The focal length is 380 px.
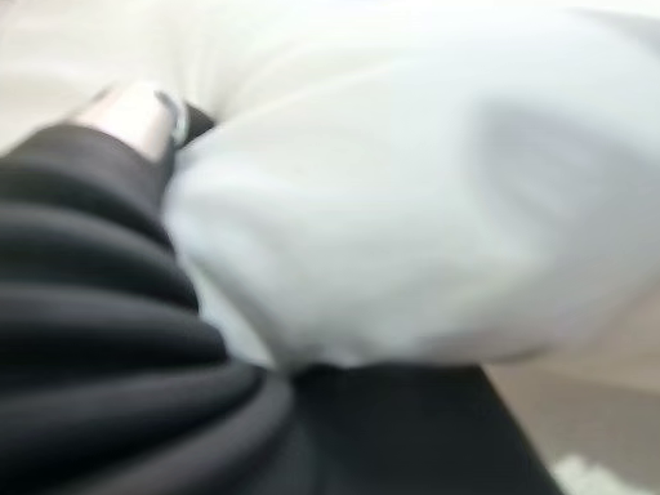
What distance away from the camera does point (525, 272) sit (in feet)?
0.29

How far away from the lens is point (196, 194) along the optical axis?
0.08m

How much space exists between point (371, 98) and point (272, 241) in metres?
0.04

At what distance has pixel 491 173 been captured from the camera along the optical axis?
0.09 meters

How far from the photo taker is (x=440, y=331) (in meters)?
0.09

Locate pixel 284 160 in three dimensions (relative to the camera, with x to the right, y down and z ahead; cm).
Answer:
(-1.0, -2.0, 8.5)

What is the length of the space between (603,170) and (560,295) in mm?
27

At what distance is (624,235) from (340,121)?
63 millimetres

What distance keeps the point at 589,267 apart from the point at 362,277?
0.05 metres

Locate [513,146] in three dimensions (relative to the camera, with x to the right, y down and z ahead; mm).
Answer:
(37, -21, 86)

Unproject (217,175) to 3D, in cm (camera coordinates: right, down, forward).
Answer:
(-2.5, -1.6, 8.4)

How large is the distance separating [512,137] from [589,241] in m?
0.03

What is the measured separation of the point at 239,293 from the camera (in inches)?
3.29

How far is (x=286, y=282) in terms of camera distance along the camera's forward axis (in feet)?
0.28

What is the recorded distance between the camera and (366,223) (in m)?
0.08

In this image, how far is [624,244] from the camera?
0.09 meters

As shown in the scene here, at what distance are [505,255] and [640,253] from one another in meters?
0.03

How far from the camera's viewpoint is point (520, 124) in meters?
0.09
